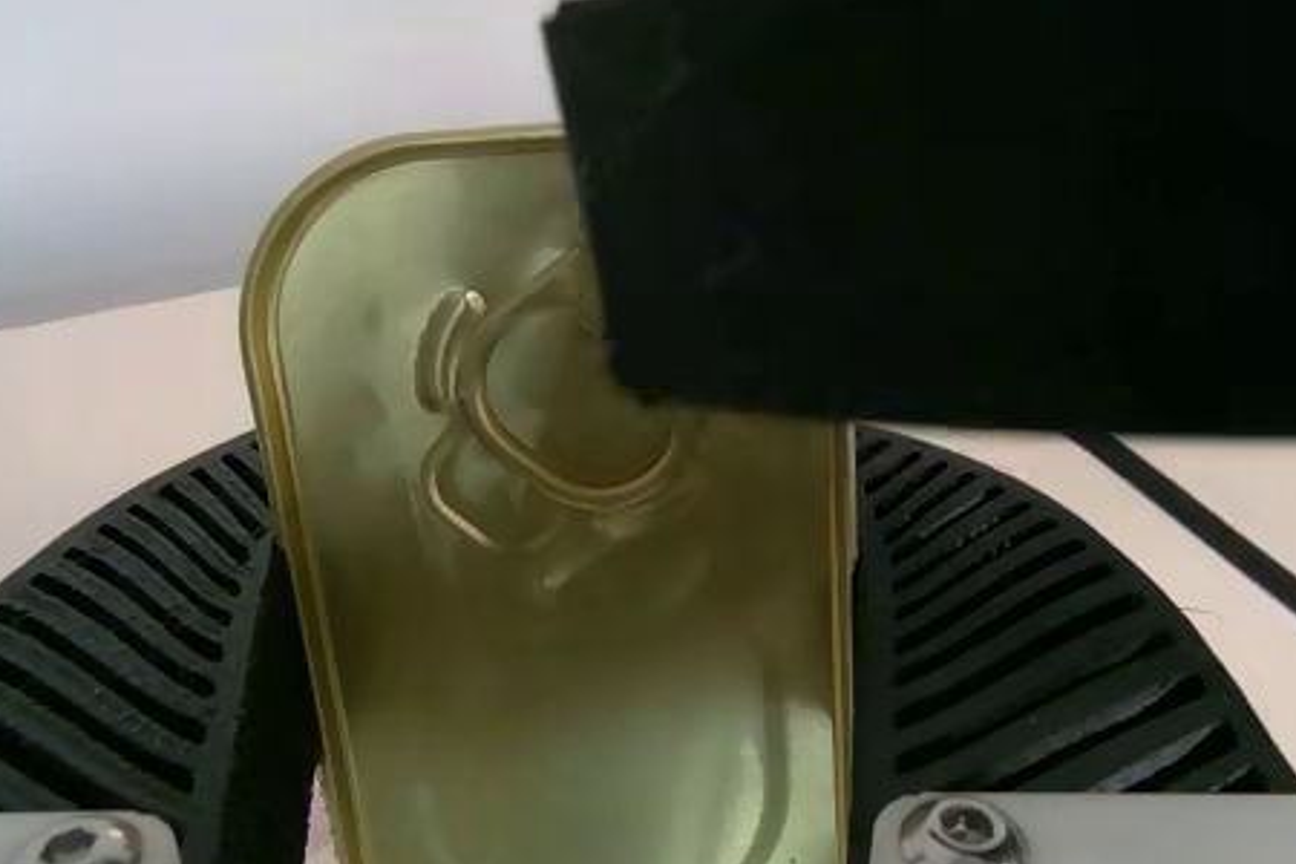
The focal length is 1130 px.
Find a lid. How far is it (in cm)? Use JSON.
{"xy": [586, 750], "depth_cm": 10.5}
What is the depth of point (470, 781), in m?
0.10
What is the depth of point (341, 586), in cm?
10.1
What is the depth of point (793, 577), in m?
0.10
